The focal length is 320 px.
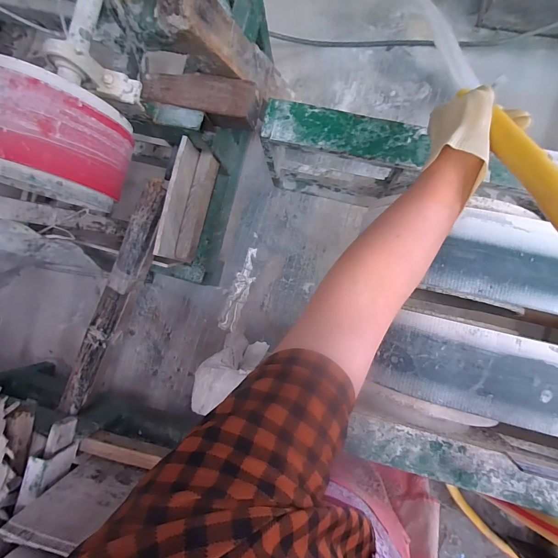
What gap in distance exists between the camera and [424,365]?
0.443 m

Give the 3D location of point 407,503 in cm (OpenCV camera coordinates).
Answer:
(24.5, 42.9, 61.1)

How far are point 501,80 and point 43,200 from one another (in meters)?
1.544

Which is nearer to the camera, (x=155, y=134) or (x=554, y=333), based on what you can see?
(x=155, y=134)

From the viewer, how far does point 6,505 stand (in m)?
0.781

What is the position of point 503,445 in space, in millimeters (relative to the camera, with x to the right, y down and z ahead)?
(331, 246, 471)

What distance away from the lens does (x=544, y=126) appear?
1126mm

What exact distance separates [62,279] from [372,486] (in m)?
1.344

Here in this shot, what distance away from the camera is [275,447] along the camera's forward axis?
167 millimetres

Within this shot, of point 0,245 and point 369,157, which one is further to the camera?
point 0,245

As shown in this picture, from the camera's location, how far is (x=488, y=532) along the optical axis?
1.081 m

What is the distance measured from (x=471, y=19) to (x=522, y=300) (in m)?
1.265

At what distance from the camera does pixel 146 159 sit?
44.43 inches

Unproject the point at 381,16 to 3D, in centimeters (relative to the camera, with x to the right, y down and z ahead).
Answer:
(38.0, -97.8, 118.9)

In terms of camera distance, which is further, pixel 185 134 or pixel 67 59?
pixel 185 134

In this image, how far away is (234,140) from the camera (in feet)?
3.299

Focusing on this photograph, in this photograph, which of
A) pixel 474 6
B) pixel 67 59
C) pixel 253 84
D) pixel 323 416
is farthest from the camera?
pixel 474 6

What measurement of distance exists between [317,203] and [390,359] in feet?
2.819

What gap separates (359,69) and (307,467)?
1.401m

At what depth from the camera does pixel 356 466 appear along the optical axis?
589 millimetres

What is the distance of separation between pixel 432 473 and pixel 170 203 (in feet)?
2.520

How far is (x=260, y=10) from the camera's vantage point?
0.930 meters

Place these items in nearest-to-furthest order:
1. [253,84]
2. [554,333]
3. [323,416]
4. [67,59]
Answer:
[323,416], [67,59], [253,84], [554,333]
